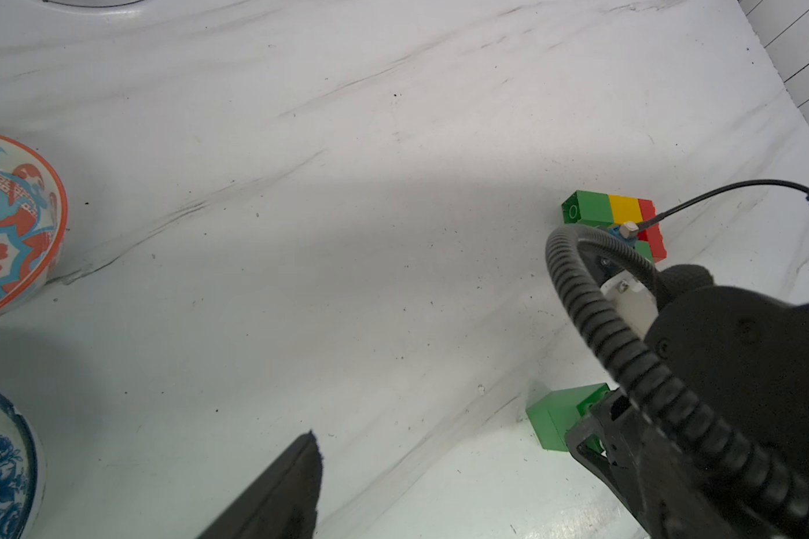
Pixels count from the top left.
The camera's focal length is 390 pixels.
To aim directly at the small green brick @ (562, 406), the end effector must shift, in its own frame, down.
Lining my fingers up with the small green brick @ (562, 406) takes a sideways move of 7.1 centimetres to the right.
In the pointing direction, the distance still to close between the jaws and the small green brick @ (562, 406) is 13.4 centimetres.
